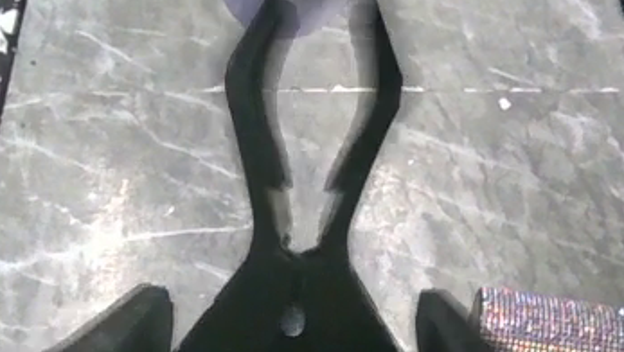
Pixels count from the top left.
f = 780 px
If I'm looking through this camera, how far away is the spot at 72,194?
=> It's 14.7 inches away.
If I'm looking through this camera, how far away is the spot at 135,157?
=> It's 15.1 inches away.
If I'm looking through this camera, how far away is the spot at 51,182?
=> It's 14.9 inches away.
If I'm looking through this camera, how far away is the spot at 65,42?
=> It's 16.5 inches away.
If I'm looking through this camera, how far away is the spot at 126,200?
=> It's 14.7 inches away.
If I'm looking through this camera, how far away is the spot at 592,27?
=> It's 16.7 inches away.
What is the Euclidean distance between the spot at 65,42 and the spot at 51,182?
=> Best guess: 3.4 inches.
What's the depth of the spot at 162,42 in this frame?
=> That's 16.5 inches.
